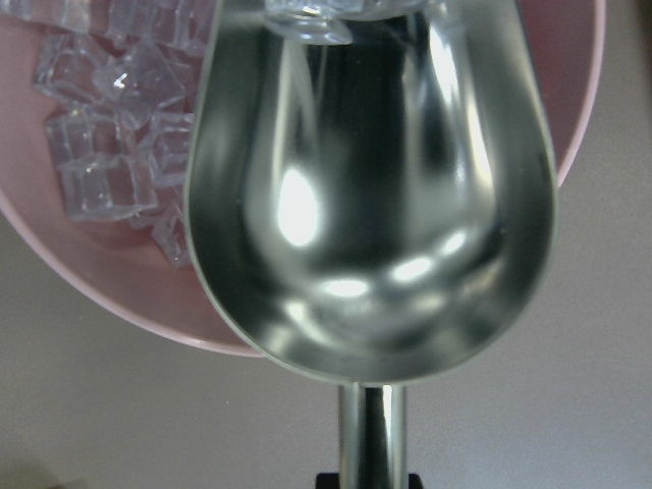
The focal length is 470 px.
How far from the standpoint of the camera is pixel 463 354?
124mm

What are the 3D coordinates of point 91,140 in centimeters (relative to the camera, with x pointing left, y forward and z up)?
(8.3, 16.6, 3.6)

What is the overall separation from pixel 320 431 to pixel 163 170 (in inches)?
7.23

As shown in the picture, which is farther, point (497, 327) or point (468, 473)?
point (468, 473)

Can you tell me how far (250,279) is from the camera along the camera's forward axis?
131 millimetres

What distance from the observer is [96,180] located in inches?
6.43

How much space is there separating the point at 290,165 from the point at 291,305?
41 mm

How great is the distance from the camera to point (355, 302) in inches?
5.24

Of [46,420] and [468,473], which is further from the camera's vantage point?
[468,473]

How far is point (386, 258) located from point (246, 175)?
4.7cm

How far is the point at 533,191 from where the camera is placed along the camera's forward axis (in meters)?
0.138

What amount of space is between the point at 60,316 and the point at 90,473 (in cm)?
9.8

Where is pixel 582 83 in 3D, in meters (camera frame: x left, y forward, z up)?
(-0.081, 0.148, 0.051)

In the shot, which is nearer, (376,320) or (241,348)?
(376,320)

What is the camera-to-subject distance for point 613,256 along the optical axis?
269 millimetres

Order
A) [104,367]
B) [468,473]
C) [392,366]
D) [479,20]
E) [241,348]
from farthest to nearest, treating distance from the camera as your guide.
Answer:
[468,473]
[104,367]
[241,348]
[479,20]
[392,366]

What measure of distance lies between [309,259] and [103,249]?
7.9 centimetres

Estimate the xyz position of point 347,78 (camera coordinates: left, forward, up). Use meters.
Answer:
(-0.006, 0.140, 0.049)

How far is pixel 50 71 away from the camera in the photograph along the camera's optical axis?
166 mm

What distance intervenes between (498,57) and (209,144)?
0.089 m

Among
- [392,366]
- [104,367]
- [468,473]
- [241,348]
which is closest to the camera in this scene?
[392,366]

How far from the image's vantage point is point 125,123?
170 millimetres

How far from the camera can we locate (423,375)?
0.116m
